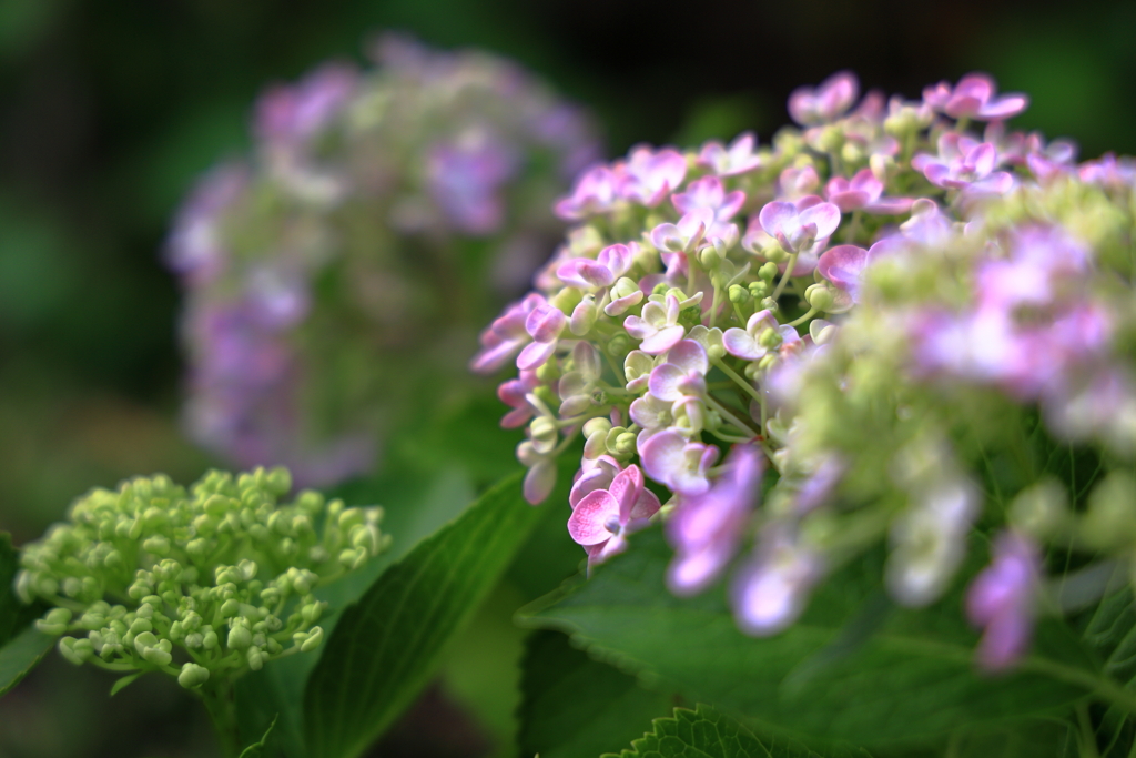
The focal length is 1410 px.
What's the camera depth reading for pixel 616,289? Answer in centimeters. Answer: 27.4
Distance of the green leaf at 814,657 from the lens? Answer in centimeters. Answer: 22.3
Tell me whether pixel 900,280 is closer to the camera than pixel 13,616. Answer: yes
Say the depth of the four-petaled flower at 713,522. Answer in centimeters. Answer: 20.7
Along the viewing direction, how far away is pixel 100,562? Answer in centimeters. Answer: 29.6
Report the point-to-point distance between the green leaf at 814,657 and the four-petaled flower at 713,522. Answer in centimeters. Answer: 3.3
